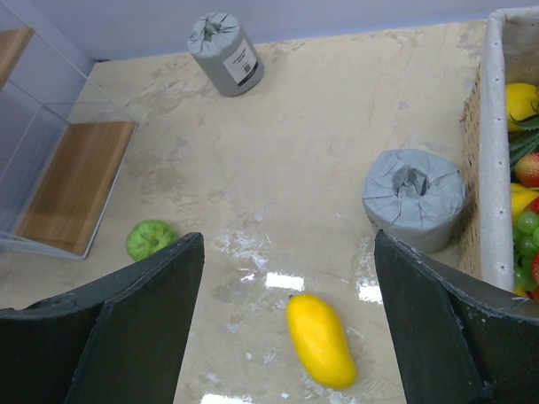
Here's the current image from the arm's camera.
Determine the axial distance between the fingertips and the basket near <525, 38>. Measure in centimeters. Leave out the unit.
30.2
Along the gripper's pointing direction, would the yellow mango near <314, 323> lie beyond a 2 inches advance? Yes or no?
Yes
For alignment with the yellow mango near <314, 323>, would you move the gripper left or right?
right
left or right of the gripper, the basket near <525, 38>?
right
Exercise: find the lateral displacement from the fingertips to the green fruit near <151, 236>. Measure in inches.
8.4 left
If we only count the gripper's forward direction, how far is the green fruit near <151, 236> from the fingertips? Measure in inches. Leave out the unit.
8.4
